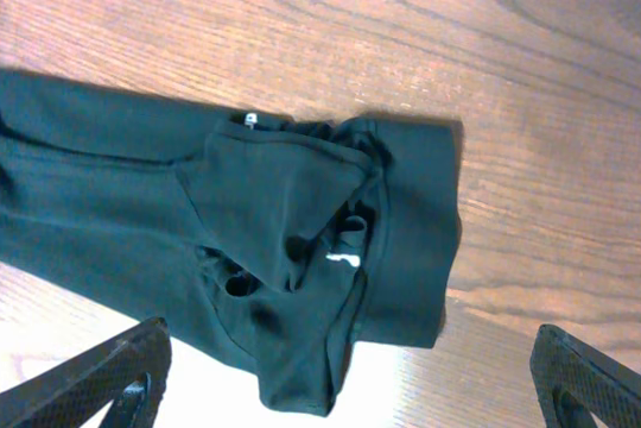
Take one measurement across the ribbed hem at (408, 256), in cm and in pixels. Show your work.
Actual size ≈ 18.1 cm
Endpoints: (403, 345), (418, 123)
Size in the image = sqrt((418 - 403)^2 + (345 - 123)^2) = 223 px
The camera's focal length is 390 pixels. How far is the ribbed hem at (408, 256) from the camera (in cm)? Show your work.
Depth = focal length * actual size / size in the image = 390 * 18.1 / 223 = 31.7 cm
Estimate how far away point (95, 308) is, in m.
0.38
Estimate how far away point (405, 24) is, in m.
0.33
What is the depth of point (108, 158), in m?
0.36
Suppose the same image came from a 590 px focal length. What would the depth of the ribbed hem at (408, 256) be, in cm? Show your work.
Depth = focal length * actual size / size in the image = 590 * 18.1 / 223 = 47.9 cm
